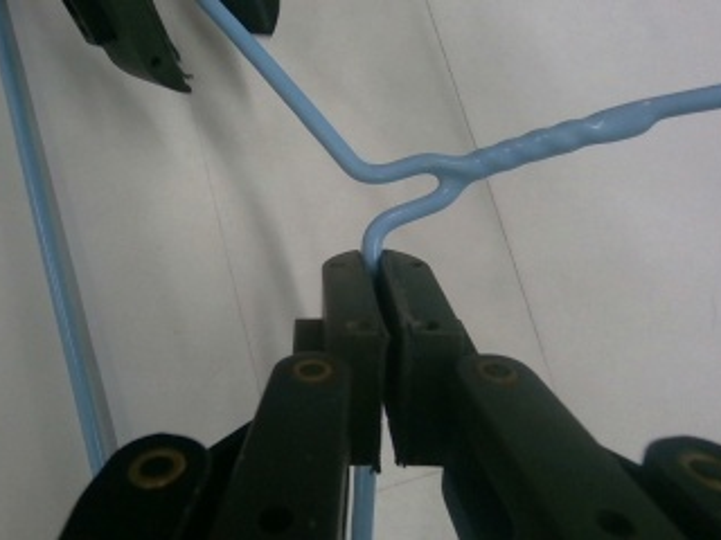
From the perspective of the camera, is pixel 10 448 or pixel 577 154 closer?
pixel 10 448

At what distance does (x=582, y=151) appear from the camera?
0.182 m

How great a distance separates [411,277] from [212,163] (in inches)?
3.72

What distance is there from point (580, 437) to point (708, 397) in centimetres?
15.1

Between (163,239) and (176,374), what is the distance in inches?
1.64

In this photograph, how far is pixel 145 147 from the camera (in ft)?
0.499

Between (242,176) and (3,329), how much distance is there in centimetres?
8.4

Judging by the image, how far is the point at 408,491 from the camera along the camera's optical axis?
0.149m

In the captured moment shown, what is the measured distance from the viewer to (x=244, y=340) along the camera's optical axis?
0.147 metres

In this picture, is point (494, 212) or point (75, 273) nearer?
point (75, 273)

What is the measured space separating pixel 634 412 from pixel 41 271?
0.194 metres

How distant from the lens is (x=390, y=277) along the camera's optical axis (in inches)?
3.51

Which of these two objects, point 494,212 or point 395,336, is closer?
point 395,336

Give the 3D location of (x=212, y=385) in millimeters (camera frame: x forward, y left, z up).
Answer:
(143, 44, -35)

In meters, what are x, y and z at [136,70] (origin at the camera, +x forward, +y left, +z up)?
(0.124, 0.059, 0.053)

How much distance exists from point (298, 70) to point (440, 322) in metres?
0.124

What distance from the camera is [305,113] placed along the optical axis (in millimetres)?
159

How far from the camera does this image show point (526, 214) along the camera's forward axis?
173 millimetres

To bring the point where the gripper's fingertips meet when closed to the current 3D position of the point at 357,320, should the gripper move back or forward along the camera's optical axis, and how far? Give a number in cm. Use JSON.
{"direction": "back", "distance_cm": 3.6}

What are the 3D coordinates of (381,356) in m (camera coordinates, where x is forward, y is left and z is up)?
(0.074, -0.003, -0.013)

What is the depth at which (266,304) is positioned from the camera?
150 millimetres

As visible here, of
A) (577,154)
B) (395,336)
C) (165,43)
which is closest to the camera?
(395,336)

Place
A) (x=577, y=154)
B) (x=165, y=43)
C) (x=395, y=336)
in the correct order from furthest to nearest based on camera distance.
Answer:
(x=577, y=154) > (x=165, y=43) > (x=395, y=336)

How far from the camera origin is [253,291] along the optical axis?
150 mm

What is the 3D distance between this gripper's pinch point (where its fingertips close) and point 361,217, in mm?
56

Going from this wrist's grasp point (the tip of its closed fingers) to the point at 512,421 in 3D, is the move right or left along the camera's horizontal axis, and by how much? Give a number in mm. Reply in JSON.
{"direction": "right", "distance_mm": 18}

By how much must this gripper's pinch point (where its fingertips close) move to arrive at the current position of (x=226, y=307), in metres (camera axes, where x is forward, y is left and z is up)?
(0.035, 0.042, -0.003)
